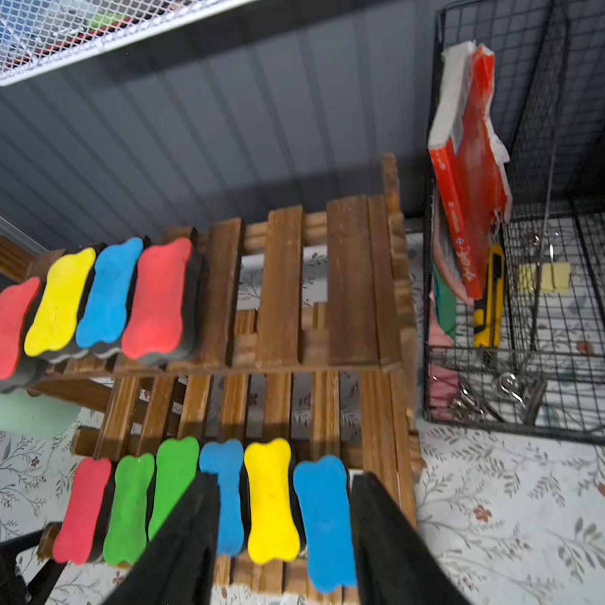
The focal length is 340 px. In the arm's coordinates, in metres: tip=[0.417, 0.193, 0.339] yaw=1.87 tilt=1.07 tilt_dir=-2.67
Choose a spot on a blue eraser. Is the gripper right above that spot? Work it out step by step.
Blue eraser: at (220, 461)
Going straight down, the gripper lands at: (383, 523)
Gap right in the image ≈ -0.107 m
Gap up in the image ≈ 0.036 m
Image right, in the arm's axes = (cos(yaw), sin(yaw)) = (cos(1.87), sin(1.87)) = (-0.295, 0.956)
Image up, in the arm's axes = (-sin(yaw), cos(yaw)) = (-0.956, -0.295)
Move = gap right * image right + gap up * image up = -0.107 * (-0.295, 0.956) + 0.036 * (-0.956, -0.295) = (-0.003, -0.113) m
Goal = tip + move = (0.417, 0.193) + (-0.003, -0.113) = (0.414, 0.080) m
Length of the move = sqrt((-0.003)^2 + (-0.113)^2) = 0.113 m
Lined up (within 0.02 m)? 0.113 >= 0.02, so no
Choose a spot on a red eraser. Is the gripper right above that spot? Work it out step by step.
Red eraser: at (76, 536)
Going straight down, the gripper lands at: (383, 523)
Gap right in the image ≈ -0.228 m
Gap up in the image ≈ -0.011 m
Image right, in the arm's axes = (cos(yaw), sin(yaw)) = (cos(1.87), sin(1.87)) = (-0.295, 0.956)
Image up, in the arm's axes = (-sin(yaw), cos(yaw)) = (-0.956, -0.295)
Move = gap right * image right + gap up * image up = -0.228 * (-0.295, 0.956) + (-0.011) * (-0.956, -0.295) = (0.078, -0.215) m
Goal = tip + move = (0.417, 0.193) + (0.078, -0.215) = (0.495, -0.022) m
Length of the move = sqrt(0.078^2 + (-0.215)^2) = 0.229 m
Lined up (within 0.02 m)? 0.229 >= 0.02, so no
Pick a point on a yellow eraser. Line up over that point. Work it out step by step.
Yellow eraser: at (274, 534)
Going straight down, the gripper lands at: (383, 523)
Gap right in the image ≈ -0.061 m
Gap up in the image ≈ -0.009 m
Image right, in the arm's axes = (cos(yaw), sin(yaw)) = (cos(1.87), sin(1.87)) = (-0.295, 0.956)
Image up, in the arm's axes = (-sin(yaw), cos(yaw)) = (-0.956, -0.295)
Move = gap right * image right + gap up * image up = -0.061 * (-0.295, 0.956) + (-0.009) * (-0.956, -0.295) = (0.027, -0.056) m
Goal = tip + move = (0.417, 0.193) + (0.027, -0.056) = (0.444, 0.137) m
Length of the move = sqrt(0.027^2 + (-0.056)^2) = 0.062 m
Lined up to begin with (within 0.02 m)? 0.062 >= 0.02, so no
